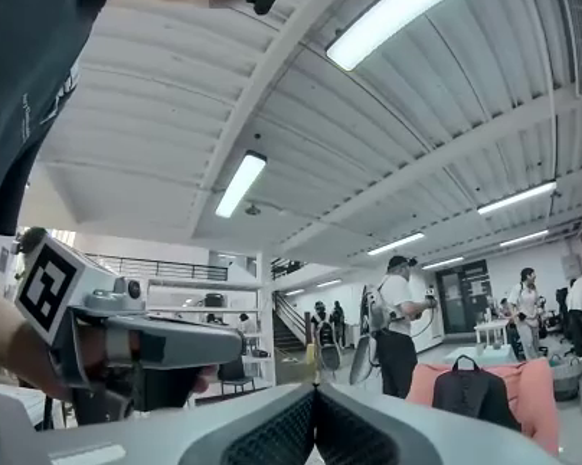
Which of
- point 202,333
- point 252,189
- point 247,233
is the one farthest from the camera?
point 247,233

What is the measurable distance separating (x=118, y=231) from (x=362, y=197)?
3960 millimetres

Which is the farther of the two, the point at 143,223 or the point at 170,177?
the point at 143,223

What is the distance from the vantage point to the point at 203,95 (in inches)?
67.56

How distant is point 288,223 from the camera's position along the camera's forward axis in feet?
13.162

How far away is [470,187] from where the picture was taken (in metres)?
2.779

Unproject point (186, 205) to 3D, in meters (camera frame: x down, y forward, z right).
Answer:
(-0.437, 3.159, -1.535)

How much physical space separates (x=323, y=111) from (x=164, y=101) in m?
1.374

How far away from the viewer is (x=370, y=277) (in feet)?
18.100

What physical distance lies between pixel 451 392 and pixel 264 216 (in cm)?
346.5

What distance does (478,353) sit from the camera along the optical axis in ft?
4.540

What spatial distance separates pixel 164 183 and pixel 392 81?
2710 mm

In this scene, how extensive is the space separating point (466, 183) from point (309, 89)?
8.690 ft

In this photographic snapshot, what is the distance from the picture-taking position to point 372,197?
115.28 inches

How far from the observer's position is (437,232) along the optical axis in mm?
4324

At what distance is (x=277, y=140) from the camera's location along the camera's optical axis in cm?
224.5

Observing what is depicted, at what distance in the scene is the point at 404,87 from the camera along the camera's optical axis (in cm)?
160.2

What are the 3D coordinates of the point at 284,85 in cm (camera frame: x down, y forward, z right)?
(-120.4, 168.9, -7.3)

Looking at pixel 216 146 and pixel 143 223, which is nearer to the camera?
pixel 216 146

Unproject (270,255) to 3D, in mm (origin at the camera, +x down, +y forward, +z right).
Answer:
(474, 4570, -442)

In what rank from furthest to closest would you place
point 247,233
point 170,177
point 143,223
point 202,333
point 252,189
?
point 247,233 → point 143,223 → point 252,189 → point 170,177 → point 202,333

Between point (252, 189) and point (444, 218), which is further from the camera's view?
point (444, 218)

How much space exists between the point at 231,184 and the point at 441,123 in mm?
2231
